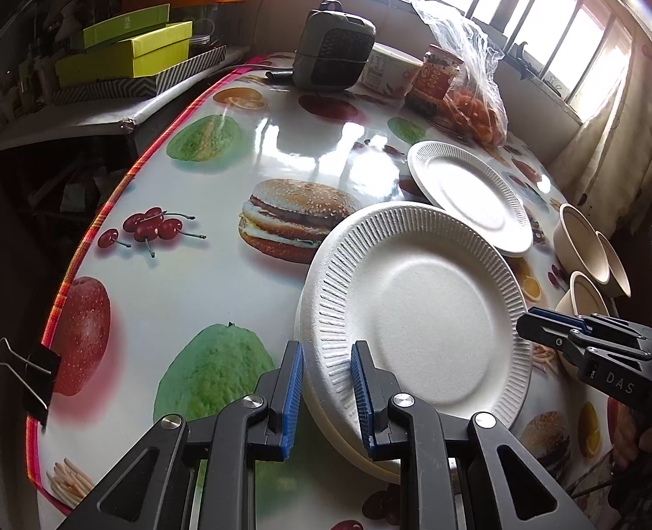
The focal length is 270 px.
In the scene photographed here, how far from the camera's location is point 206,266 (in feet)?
0.516

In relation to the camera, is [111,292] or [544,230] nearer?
[111,292]

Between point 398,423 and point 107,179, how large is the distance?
0.668m

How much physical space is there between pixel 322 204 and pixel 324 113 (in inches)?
6.83

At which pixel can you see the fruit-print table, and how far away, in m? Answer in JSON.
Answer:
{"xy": [256, 152], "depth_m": 0.228}

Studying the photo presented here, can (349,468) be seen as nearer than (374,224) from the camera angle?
Yes

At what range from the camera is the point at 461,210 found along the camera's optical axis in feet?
0.816

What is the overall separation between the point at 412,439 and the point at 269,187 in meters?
0.195

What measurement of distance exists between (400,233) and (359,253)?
37mm

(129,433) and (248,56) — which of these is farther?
(248,56)

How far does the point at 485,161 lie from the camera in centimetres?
37.1

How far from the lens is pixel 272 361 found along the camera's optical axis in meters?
0.136

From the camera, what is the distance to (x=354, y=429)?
0.101 meters

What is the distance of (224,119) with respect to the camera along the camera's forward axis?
25.3 cm

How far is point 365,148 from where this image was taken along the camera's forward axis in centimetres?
27.5

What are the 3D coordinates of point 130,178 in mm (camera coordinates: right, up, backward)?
(-170, 78, -183)

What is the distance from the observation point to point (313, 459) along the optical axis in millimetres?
111

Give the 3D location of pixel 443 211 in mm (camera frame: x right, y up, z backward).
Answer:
(86, 40, -183)
